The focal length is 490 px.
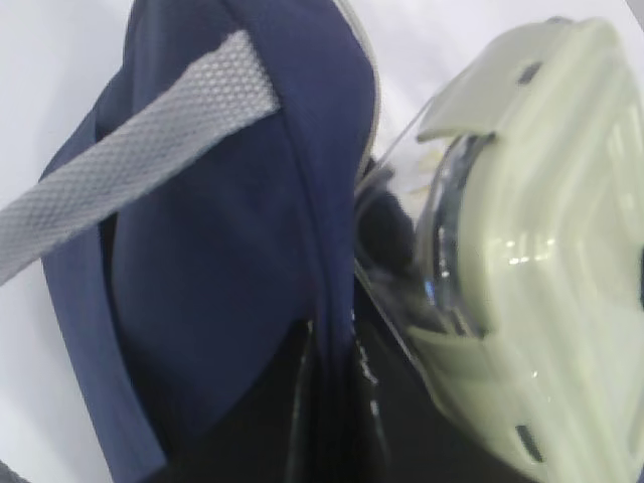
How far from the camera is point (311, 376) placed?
92 millimetres

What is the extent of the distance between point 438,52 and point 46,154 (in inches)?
14.41

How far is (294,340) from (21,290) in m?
0.208

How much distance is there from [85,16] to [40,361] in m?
0.215

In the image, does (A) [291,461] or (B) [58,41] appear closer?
(A) [291,461]

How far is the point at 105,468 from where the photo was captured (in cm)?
24.4

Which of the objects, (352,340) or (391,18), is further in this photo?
(391,18)

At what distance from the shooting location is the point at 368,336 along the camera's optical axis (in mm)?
106

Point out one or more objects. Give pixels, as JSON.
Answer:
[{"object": "navy fabric", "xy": [327, 272]}, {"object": "lunch box", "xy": [532, 252]}]

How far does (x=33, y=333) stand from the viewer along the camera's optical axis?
0.248m

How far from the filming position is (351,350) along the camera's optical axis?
0.324ft

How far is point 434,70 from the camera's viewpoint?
0.480 meters

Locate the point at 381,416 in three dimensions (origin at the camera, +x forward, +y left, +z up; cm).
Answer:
(7.7, -0.9, -2.9)

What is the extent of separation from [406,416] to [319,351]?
2.6 centimetres

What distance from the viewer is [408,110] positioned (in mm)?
444

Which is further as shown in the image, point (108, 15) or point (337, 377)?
point (108, 15)

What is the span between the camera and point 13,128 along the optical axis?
27.6 cm

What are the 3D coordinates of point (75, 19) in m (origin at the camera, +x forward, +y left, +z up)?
(0.316, 0.156, 0.130)
